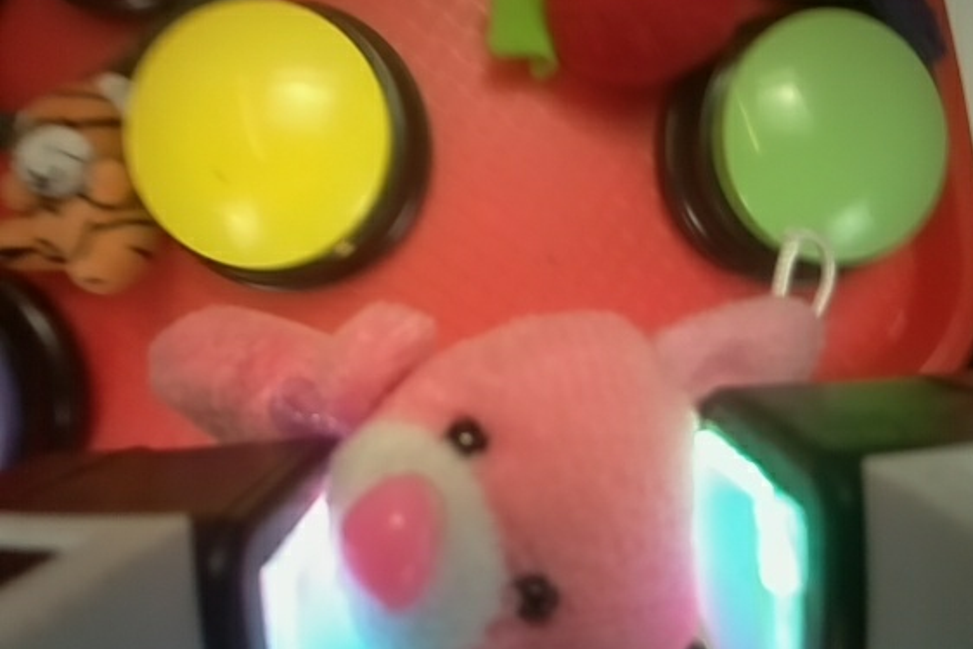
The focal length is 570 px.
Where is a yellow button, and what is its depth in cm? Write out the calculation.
Position in the image: (260, 134)
Edge pixels: (164, 33), (348, 232)
Size in the image = sqrt((348 - 164)^2 + (232 - 33)^2) = 271 px
Actual size ≈ 7.3 cm
Distance = focal length * actual size / size in the image = 570 * 7.3 / 271 = 15.4 cm
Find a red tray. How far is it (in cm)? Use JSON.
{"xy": [544, 217], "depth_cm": 18.9}
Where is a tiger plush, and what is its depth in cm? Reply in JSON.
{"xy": [82, 222], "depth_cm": 15.4}
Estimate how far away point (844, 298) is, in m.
0.197
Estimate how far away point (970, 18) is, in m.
0.196
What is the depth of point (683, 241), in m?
0.192
